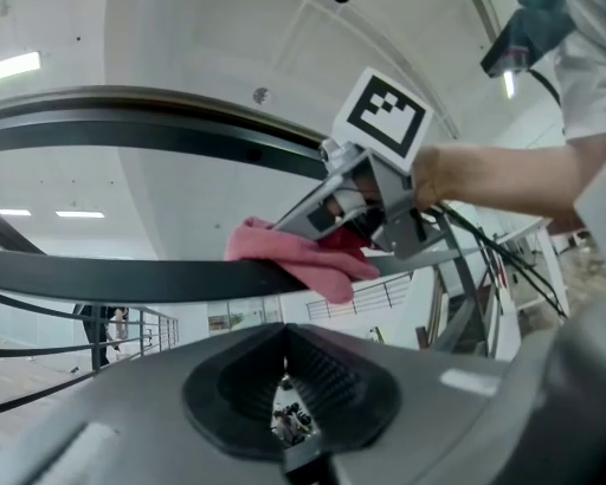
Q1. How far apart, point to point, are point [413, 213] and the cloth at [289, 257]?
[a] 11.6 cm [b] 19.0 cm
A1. a

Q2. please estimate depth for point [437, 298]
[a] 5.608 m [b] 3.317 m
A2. b

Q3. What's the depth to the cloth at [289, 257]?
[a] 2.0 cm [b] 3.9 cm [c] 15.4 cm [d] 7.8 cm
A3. c

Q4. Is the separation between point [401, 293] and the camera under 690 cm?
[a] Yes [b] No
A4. a

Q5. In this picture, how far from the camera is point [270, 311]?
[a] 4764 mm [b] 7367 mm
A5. b

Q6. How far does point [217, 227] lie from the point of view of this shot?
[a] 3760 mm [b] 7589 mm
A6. a

